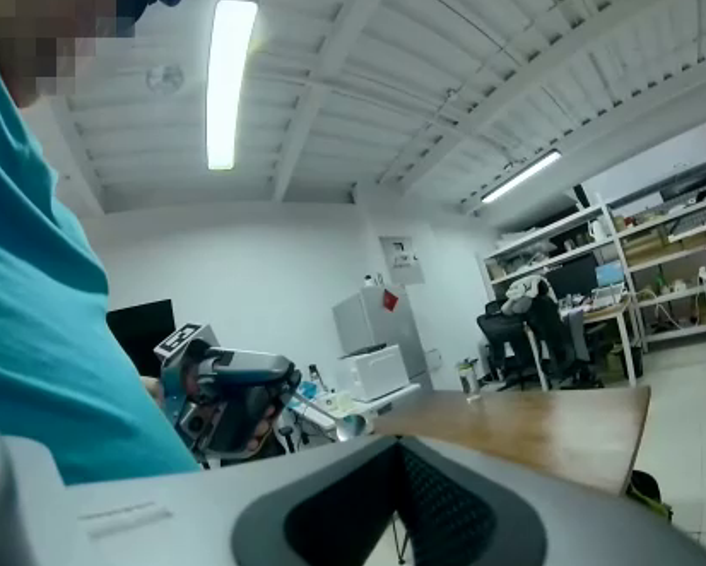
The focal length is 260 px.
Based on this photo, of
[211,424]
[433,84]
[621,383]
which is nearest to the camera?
[211,424]

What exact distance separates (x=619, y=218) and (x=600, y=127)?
1.072 metres

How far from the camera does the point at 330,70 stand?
159.2 cm

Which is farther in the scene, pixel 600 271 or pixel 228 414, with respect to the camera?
pixel 600 271

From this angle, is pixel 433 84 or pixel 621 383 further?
pixel 433 84

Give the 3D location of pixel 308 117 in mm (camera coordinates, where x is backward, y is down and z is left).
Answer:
(-1821, -1240, 367)

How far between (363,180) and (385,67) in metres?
1.374

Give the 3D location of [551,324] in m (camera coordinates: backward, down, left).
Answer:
(-1.348, 0.249, -1.270)

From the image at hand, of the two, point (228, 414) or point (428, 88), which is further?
point (428, 88)

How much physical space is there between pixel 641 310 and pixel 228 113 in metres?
3.491

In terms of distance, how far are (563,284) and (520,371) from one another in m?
0.873

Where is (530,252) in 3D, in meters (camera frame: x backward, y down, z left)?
(-2.457, -0.385, -1.956)

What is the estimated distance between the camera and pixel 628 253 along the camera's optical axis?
140.3cm

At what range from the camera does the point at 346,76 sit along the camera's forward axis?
5.434 ft

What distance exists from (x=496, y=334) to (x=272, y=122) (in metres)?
2.557

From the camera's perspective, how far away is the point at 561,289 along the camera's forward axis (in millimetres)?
1811

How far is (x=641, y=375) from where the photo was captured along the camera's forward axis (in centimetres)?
108.2

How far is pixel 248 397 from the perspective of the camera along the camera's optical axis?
245 millimetres

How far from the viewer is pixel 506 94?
1623mm

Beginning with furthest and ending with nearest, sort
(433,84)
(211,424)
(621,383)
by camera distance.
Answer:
(433,84) → (621,383) → (211,424)

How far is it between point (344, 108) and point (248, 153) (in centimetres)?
93.2

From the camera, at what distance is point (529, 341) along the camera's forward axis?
174.6 cm

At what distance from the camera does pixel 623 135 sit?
1.627 meters
